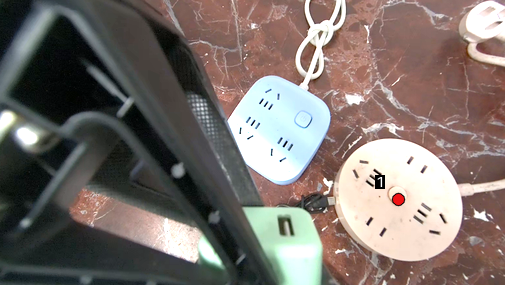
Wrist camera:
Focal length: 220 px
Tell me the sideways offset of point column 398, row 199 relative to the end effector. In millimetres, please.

129 millimetres to the right

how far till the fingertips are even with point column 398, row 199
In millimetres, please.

91 millimetres

